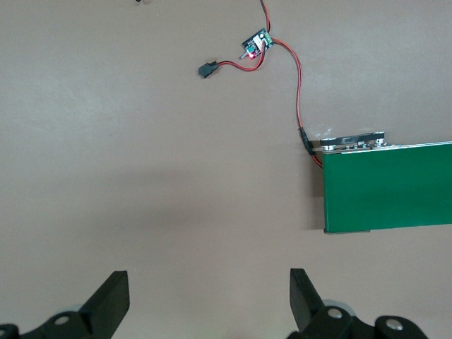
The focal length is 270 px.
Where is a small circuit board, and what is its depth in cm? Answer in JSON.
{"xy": [251, 45], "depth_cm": 51.1}
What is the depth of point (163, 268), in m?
0.62
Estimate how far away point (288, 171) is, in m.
0.56
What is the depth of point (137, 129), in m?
0.56
